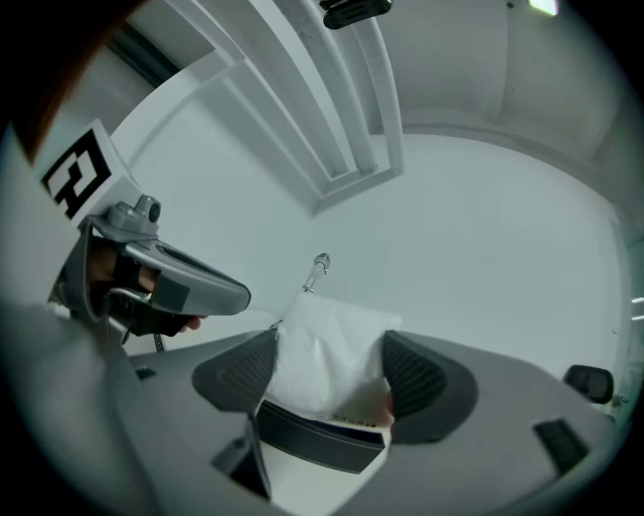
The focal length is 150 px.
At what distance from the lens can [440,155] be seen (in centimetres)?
77.5

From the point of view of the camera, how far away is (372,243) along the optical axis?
0.788m

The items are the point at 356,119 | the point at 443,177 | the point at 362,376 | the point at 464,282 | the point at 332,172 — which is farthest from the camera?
the point at 332,172

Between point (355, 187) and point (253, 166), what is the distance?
0.661 metres

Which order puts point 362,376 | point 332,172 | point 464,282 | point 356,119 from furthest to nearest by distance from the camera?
1. point 332,172
2. point 356,119
3. point 464,282
4. point 362,376

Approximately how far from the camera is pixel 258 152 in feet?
2.045

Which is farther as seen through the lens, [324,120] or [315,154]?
[315,154]

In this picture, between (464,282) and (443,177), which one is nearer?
(464,282)

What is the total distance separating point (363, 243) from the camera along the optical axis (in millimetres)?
812

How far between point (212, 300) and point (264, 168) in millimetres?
790

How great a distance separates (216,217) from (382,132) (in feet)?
5.021

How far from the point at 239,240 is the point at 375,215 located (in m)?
0.741

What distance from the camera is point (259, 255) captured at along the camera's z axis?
30.97 inches

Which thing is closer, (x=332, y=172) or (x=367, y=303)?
(x=367, y=303)

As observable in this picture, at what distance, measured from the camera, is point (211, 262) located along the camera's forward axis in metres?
0.583

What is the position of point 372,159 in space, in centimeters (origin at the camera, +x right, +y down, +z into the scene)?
(32.1, -64.4, 89.1)

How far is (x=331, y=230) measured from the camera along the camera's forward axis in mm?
942

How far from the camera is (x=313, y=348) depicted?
0.088 m

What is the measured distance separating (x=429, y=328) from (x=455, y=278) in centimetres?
24.6

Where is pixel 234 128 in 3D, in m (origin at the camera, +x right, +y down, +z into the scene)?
(-0.394, -0.562, 0.494)

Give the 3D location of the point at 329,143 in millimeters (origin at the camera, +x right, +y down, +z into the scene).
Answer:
(33, -758, 887)

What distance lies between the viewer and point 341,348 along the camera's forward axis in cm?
8.6

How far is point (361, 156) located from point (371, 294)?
843 millimetres
